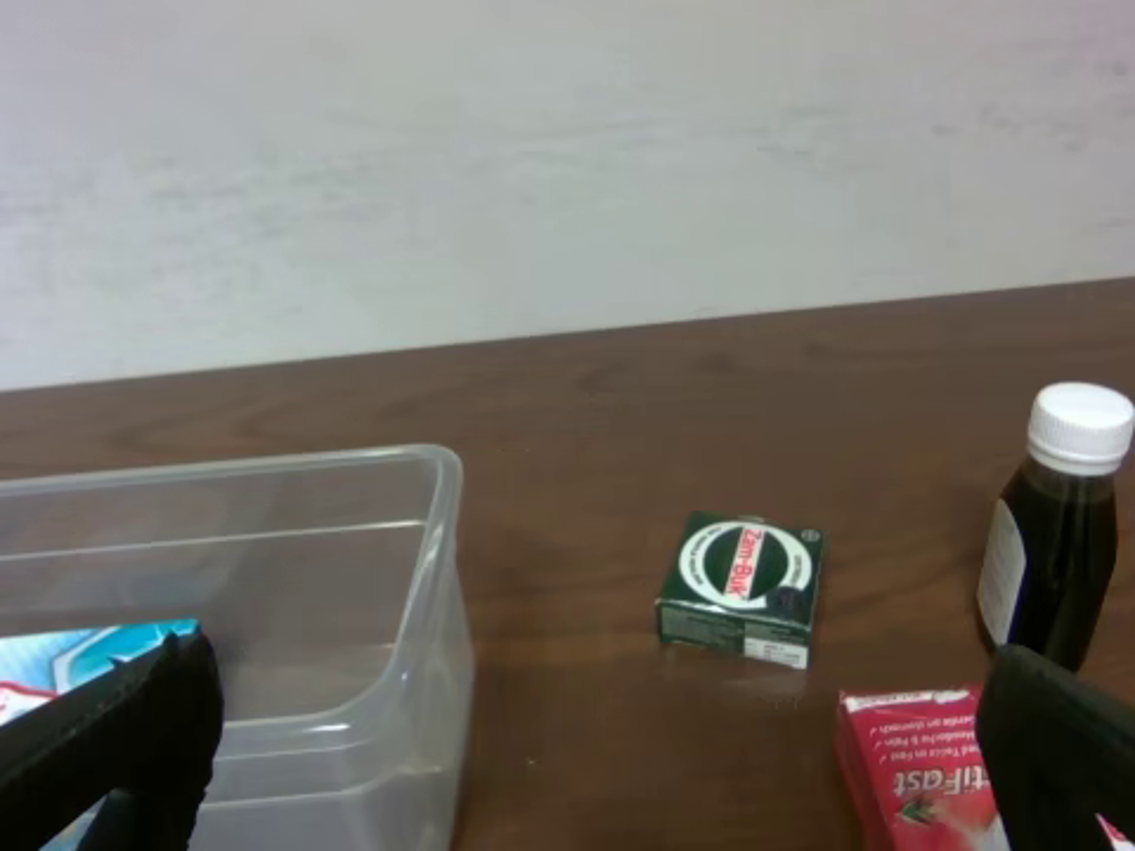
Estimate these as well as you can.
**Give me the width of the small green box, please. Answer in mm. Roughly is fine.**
Just about 60 millimeters.

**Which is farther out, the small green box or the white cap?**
My answer is the small green box.

